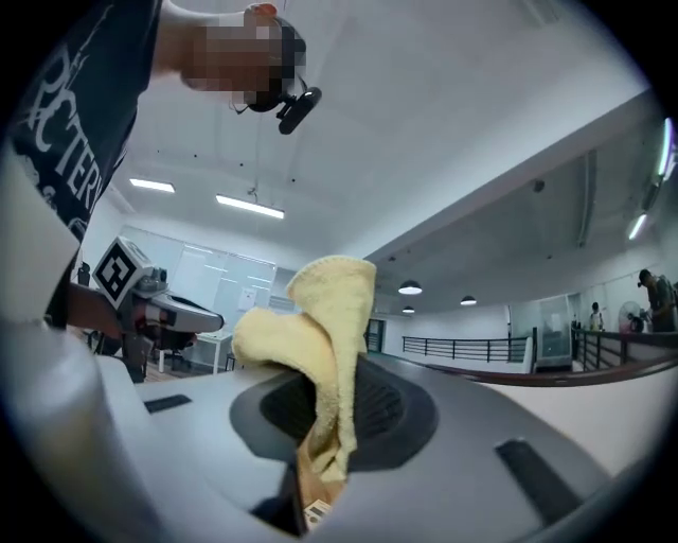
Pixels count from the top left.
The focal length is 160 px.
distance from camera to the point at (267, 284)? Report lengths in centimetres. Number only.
307.5
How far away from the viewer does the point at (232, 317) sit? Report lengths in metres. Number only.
2.566
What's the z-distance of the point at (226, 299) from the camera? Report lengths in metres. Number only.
2.648
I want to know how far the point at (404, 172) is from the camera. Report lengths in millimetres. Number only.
1695
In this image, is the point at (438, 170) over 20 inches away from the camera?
yes
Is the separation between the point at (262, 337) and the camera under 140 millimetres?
yes
